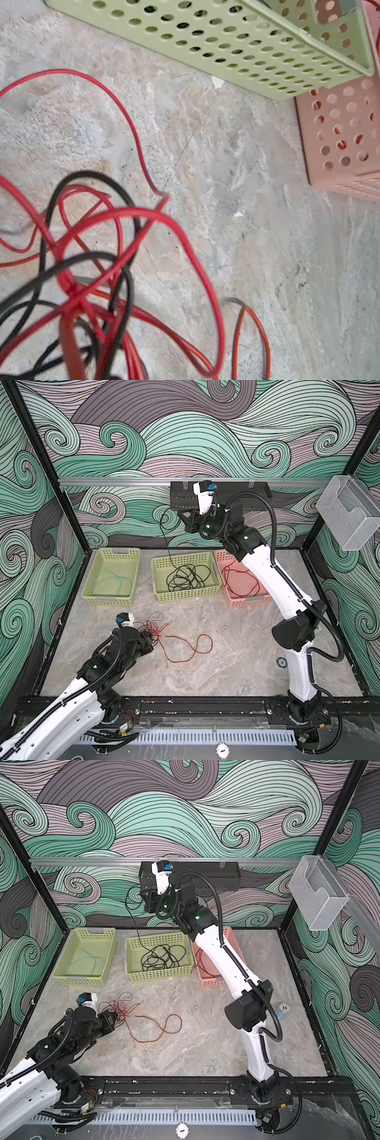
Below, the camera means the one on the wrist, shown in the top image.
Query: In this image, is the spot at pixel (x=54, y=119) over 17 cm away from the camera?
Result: yes
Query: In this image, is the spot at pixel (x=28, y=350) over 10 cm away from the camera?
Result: yes
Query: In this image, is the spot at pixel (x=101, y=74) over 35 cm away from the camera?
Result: no
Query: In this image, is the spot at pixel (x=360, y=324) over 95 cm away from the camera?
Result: no
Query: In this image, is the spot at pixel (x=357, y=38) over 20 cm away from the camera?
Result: yes
